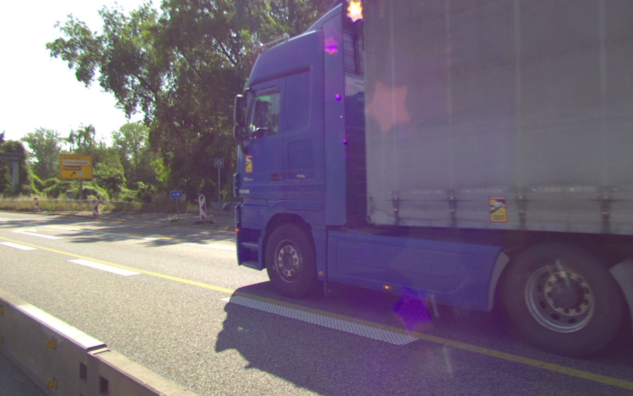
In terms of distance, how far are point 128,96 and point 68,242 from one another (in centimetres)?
2532

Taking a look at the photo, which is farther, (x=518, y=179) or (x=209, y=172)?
(x=209, y=172)

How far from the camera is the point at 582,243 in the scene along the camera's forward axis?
4.07 metres

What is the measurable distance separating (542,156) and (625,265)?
1072 mm

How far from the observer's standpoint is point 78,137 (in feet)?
184

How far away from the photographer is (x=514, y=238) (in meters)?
4.88

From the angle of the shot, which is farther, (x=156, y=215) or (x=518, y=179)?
(x=156, y=215)

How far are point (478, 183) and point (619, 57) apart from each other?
6.93ft

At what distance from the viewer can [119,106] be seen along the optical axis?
4043cm

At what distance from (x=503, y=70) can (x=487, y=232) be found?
190 centimetres

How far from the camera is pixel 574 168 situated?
371cm

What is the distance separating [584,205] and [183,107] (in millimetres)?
33779

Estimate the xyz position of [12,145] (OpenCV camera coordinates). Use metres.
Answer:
(-33.82, -5.72, 53.16)

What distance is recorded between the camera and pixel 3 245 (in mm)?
14993

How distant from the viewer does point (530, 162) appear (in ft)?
13.1

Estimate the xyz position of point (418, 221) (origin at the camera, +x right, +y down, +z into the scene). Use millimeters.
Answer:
(1093, 245, 4801)

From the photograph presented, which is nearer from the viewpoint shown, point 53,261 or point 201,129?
point 53,261

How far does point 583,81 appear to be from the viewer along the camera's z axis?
365 centimetres

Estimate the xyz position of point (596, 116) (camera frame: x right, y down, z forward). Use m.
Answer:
(2.33, -0.66, 3.62)

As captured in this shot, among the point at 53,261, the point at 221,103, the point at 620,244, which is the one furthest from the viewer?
the point at 221,103

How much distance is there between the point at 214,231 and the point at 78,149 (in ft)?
150

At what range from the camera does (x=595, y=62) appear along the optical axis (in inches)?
142

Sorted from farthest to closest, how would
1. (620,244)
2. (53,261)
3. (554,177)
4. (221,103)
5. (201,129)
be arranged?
1. (201,129)
2. (221,103)
3. (53,261)
4. (620,244)
5. (554,177)
